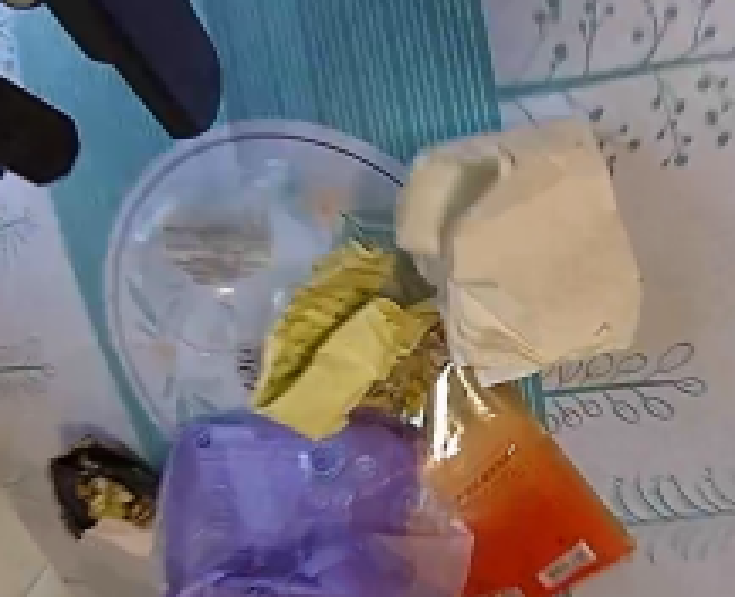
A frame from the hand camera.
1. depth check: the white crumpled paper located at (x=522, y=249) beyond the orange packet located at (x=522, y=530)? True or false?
False
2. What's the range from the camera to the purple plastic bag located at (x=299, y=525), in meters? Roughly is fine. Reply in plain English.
In this image, the depth of the purple plastic bag located at (x=299, y=525) is roughly 0.27 meters.
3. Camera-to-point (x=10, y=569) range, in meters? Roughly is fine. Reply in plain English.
The camera's distance to point (x=10, y=569) comes out to 0.45 meters.
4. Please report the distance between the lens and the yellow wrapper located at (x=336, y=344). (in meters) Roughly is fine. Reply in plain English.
The yellow wrapper located at (x=336, y=344) sits 0.25 meters from the camera.
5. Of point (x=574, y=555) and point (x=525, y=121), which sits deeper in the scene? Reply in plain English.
Between point (x=574, y=555) and point (x=525, y=121), the object deeper in the scene is point (x=574, y=555).
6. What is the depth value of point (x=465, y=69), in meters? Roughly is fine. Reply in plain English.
The distance between the lens and point (x=465, y=69) is 0.23 meters.
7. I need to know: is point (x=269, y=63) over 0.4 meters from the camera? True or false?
False
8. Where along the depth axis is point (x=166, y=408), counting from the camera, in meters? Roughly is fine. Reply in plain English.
In camera coordinates, point (x=166, y=408) has a depth of 0.34 meters.
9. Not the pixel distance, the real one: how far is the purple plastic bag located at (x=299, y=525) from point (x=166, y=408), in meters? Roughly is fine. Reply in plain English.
Between the purple plastic bag located at (x=299, y=525) and point (x=166, y=408), the distance is 0.11 meters.
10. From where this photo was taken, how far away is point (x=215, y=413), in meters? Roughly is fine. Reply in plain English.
Seen from the camera, point (x=215, y=413) lies at a depth of 0.33 meters.
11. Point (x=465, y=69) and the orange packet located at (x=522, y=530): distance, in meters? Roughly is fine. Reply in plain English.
The distance separating point (x=465, y=69) and the orange packet located at (x=522, y=530) is roughly 0.20 meters.
